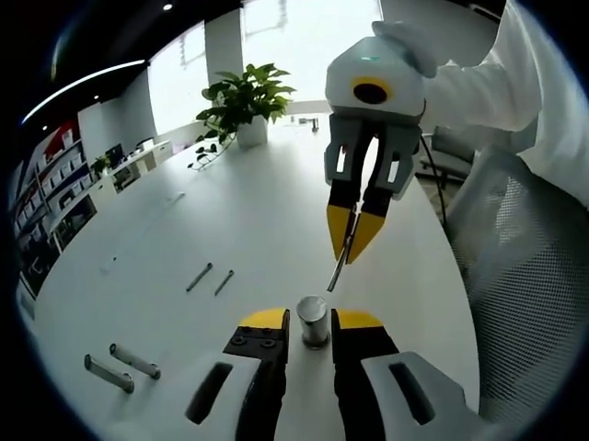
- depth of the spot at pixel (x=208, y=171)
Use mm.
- 555 mm, roughly.
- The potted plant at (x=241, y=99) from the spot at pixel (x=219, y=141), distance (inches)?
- That's roughly 7.4 in.
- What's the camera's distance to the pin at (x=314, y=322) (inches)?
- Its depth is about 4.4 in.
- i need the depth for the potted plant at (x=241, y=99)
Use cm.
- Close to 59.9 cm.
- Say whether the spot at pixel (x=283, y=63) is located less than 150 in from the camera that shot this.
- yes
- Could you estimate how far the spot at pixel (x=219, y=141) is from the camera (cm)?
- About 60.1 cm.
